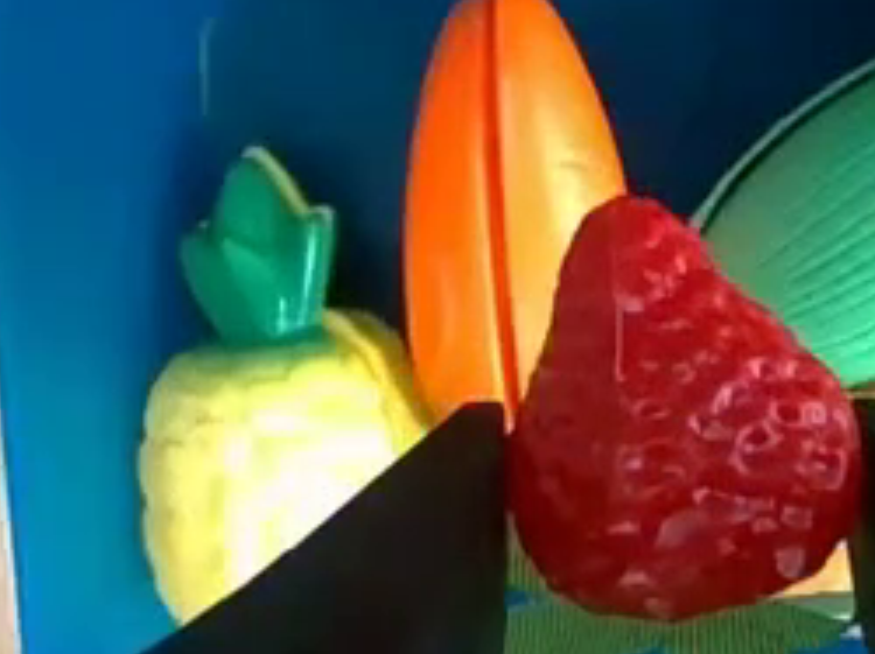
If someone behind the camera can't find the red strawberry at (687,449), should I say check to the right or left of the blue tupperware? right
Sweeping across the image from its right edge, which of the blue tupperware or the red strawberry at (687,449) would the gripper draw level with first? the red strawberry
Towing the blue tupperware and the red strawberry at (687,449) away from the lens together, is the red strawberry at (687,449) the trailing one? yes
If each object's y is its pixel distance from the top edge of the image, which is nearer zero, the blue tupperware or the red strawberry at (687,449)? the blue tupperware
